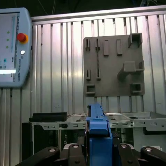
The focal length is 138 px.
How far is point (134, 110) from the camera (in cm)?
47.0
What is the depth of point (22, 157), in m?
0.306
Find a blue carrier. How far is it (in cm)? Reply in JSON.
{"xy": [98, 128], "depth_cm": 12.7}
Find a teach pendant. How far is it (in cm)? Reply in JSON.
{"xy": [3, 48], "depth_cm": 50.5}
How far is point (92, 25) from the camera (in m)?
0.523
